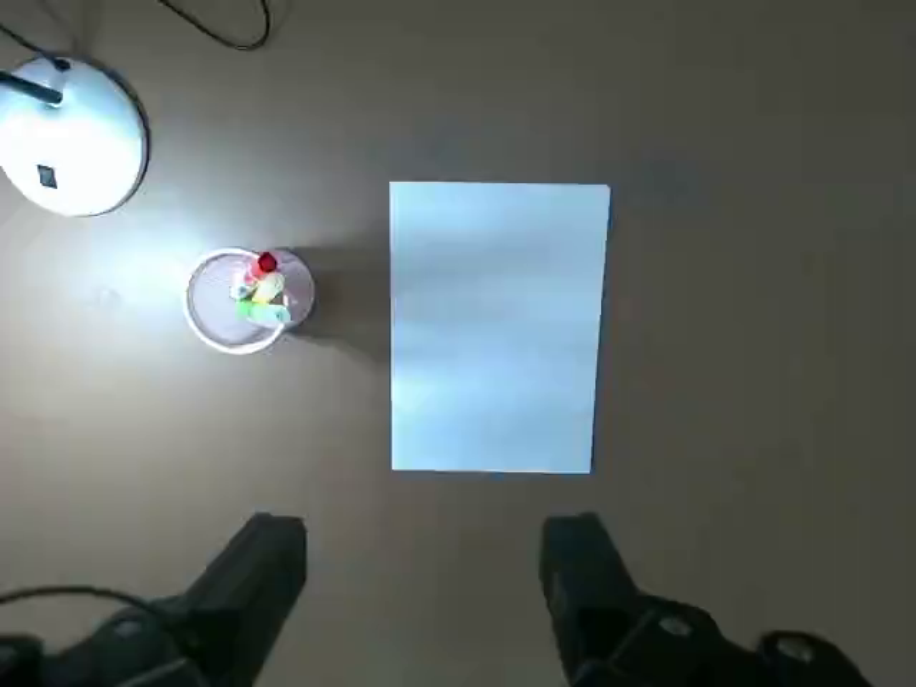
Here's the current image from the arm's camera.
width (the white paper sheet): 0.21 metres
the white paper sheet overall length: 0.29 metres
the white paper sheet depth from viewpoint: 0.55 metres
